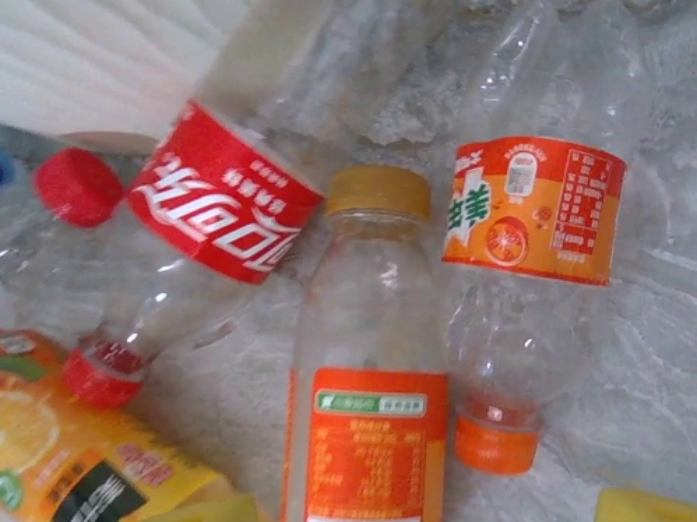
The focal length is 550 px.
Facing the lens head-on, would the red-label bottle at (x=224, y=207) be off to your right or left? -> Right
Laying a cloth over one half of the frame, left or right, which half leaves the red-label bottle at (x=224, y=207) covered? -> Left
Working up from the photo's lower edge, would the orange-label bottle at (x=369, y=464) be met later than the red-label bottle at (x=224, y=207)? -> No
